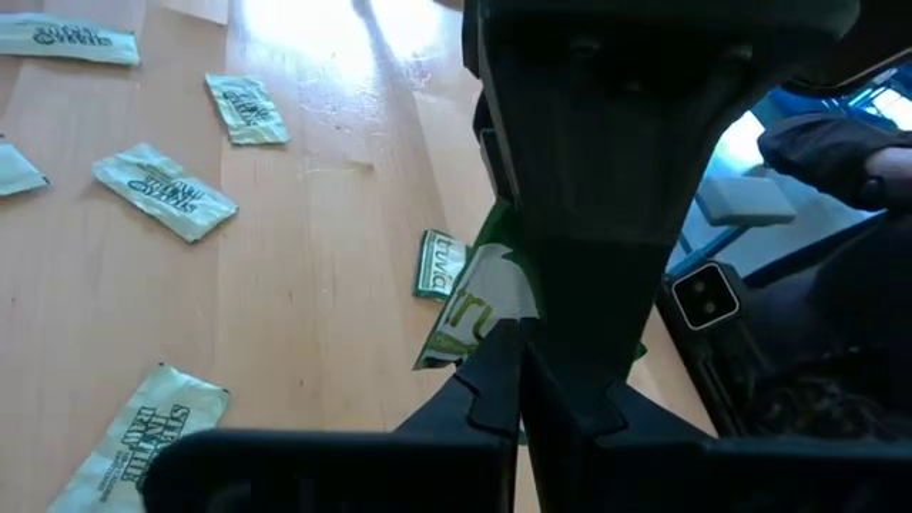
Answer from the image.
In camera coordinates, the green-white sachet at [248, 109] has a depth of 29 cm.
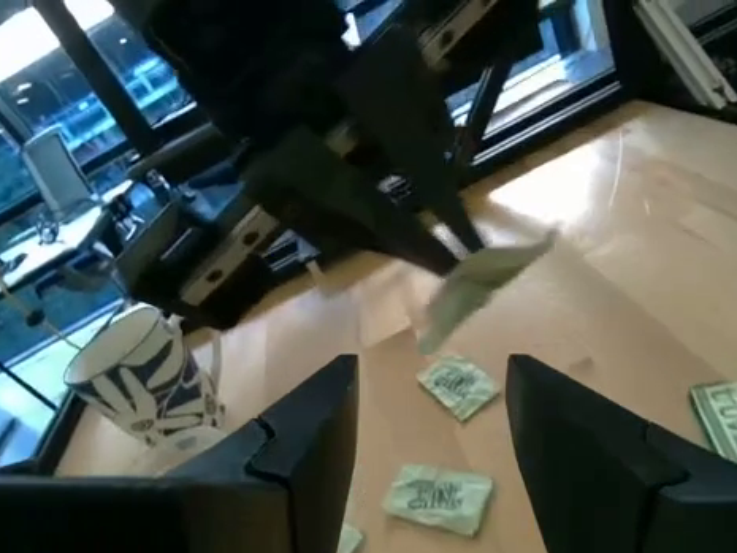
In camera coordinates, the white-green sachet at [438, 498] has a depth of 29 cm.
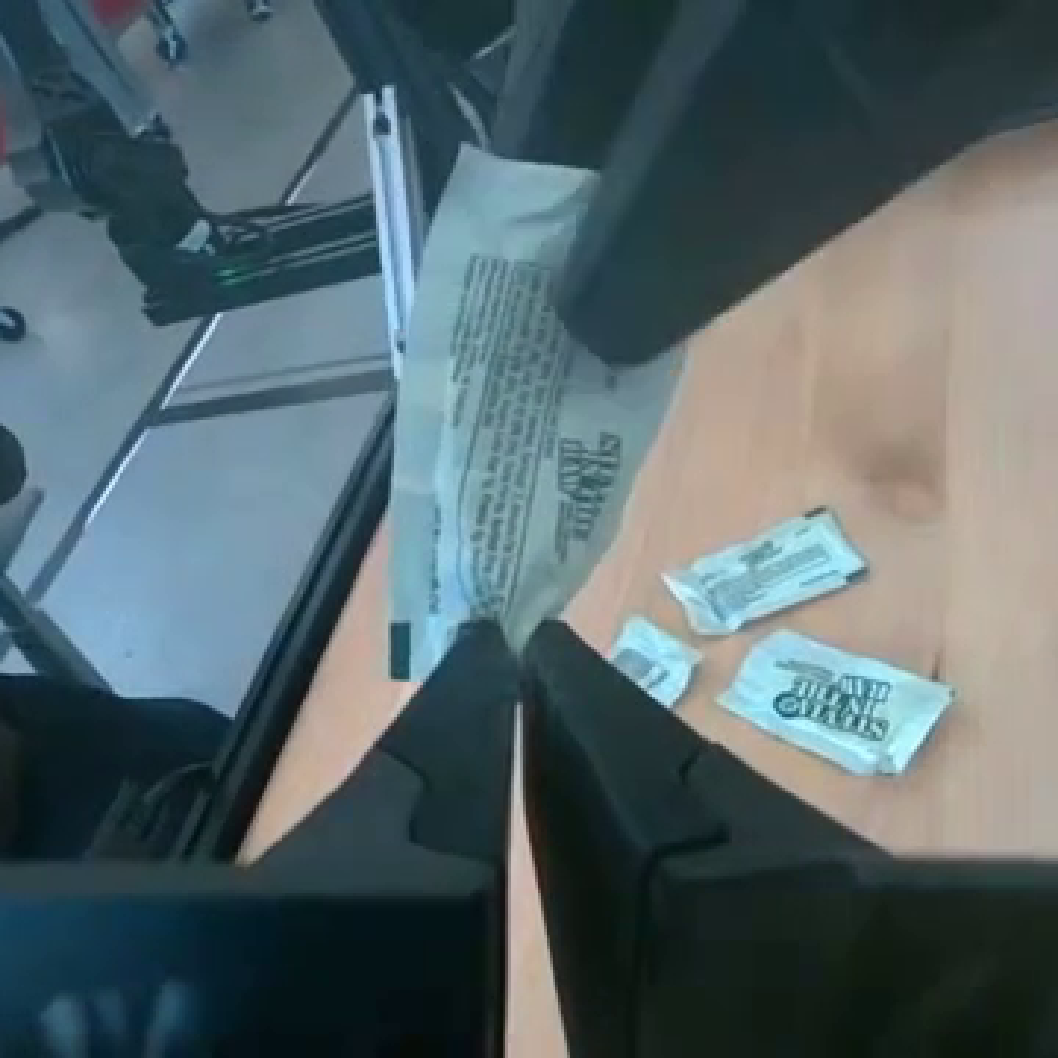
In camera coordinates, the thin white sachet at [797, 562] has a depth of 33 cm.
